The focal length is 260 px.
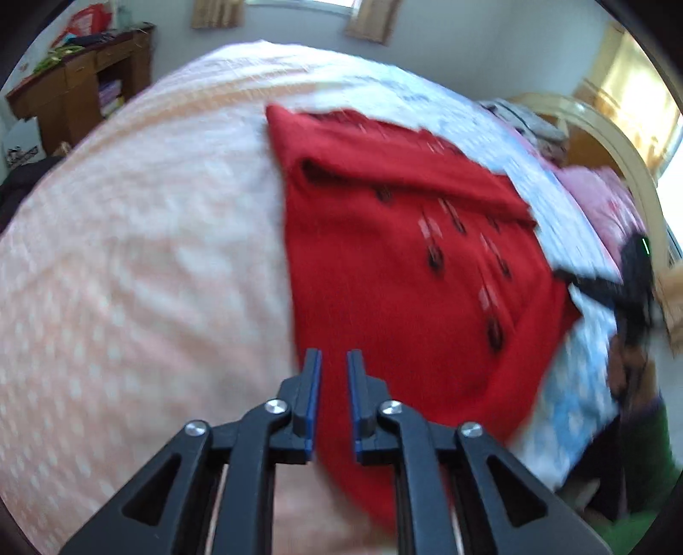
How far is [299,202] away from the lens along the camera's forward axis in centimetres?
19.0

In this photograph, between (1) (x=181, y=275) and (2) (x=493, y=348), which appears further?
(2) (x=493, y=348)

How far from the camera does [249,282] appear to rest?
0.156 m

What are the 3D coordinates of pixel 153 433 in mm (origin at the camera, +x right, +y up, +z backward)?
(-94, -75, -98)

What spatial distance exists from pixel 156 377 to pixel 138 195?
0.486 ft

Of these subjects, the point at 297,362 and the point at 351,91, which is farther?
the point at 351,91

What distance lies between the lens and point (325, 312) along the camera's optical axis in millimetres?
160

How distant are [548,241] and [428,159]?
25.5 cm

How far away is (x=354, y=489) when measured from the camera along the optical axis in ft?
0.373

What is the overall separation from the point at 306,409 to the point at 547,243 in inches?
17.77

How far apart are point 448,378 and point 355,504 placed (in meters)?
0.104

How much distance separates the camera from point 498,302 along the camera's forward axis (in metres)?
0.202

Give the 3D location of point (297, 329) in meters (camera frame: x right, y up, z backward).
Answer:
(-0.021, -0.023, -0.151)

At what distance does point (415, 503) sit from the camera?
0.131 feet

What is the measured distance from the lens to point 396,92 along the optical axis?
54.5cm

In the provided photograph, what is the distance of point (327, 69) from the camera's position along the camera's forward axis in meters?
0.545

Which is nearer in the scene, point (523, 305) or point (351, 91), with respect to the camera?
point (523, 305)

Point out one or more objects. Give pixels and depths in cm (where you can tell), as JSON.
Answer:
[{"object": "red knitted sweater", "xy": [406, 256], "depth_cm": 19.7}, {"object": "pink dotted sheet", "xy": [128, 256], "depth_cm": 13.4}, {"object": "pink pillow", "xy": [598, 192]}, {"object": "curved headboard", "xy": [619, 141]}]
